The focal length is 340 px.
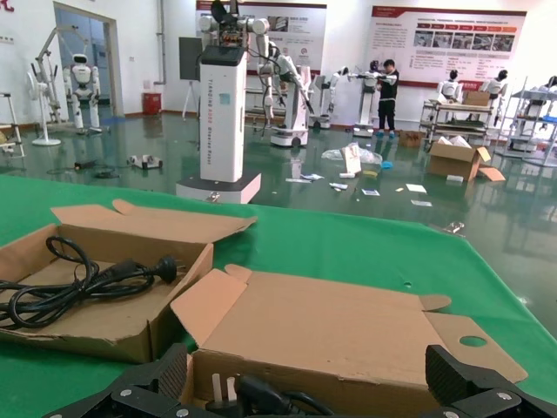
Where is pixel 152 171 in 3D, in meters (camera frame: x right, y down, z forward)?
(-1.440, -0.450, 3.840)

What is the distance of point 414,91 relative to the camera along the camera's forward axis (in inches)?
249.58

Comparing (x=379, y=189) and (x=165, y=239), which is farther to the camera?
(x=379, y=189)

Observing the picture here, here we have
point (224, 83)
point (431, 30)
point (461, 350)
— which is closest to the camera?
point (461, 350)

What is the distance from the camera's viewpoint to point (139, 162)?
397.5cm

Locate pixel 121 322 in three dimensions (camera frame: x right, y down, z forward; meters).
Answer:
(-0.183, 0.128, 0.389)

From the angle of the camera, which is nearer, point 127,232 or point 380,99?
point 127,232

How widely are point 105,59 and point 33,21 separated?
4.523 feet

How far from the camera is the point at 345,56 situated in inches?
251.77

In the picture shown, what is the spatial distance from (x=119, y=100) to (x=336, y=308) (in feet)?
22.563

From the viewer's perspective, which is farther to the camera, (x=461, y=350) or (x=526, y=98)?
(x=526, y=98)

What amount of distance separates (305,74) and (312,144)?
1144 mm

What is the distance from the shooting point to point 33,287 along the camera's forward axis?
38.1 cm

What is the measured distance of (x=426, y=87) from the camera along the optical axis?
6290 millimetres

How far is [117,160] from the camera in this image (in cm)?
416.5

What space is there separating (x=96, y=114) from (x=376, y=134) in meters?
4.986

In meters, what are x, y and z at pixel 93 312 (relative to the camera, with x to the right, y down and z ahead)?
(-0.223, 0.121, 0.404)

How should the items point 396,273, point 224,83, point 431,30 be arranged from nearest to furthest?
1. point 396,273
2. point 224,83
3. point 431,30

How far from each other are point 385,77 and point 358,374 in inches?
258.83

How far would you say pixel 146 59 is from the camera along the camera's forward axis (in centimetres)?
643.6

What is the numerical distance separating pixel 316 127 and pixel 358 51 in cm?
158.8

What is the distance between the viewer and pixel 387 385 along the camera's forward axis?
10.68 inches

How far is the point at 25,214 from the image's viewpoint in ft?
2.163
